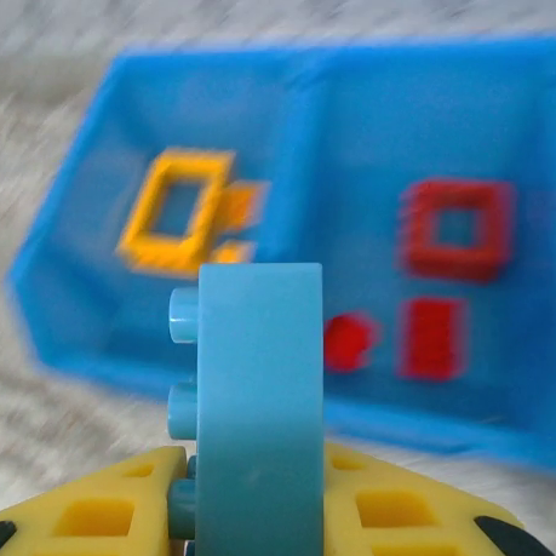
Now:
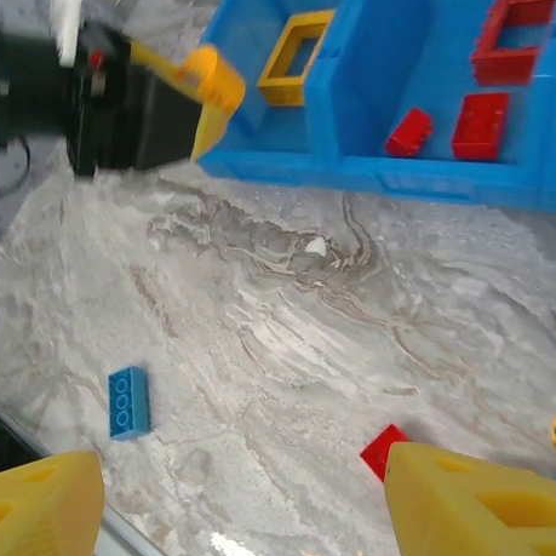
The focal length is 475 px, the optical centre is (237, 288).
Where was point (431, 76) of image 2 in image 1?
[347, 254]
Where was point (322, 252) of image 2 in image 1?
hidden
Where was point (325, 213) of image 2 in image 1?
hidden
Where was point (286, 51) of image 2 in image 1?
[156, 198]
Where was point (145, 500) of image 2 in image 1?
out of view
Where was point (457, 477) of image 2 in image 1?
on the gripper
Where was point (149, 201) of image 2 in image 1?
out of view
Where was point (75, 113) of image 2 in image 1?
out of view
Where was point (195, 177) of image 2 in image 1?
[29, 364]
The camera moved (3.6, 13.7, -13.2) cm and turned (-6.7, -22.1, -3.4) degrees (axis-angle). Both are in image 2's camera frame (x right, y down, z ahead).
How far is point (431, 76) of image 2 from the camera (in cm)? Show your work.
In image 1: (347, 254)
Lens distortion: small
Corrected for the turn = (347, 254) rotated by (6.7, 22.1, 3.4) degrees = (580, 199)
Parallax in x = 580 − 431 = 149 px
Pixels from centre = 580 − 237 = 343 px
Depth = (focal length × move right − pixels from centre × move ahead) ÷ parallax = (475 × 3.6 − 343 × (-13.2)) ÷ 149 = (1710 − (-4527.6)) ÷ 149 = 6237.6 ÷ 149 = 41.9 cm
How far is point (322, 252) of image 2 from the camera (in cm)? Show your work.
In image 1: hidden, so can't triangulate
Depth ≈ 42.1 cm
